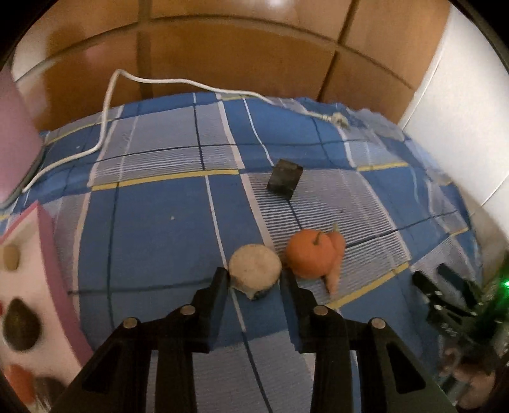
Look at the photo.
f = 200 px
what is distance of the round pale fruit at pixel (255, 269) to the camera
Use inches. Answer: It's roughly 4.8 in from the lens.
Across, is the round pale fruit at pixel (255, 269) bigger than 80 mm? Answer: no
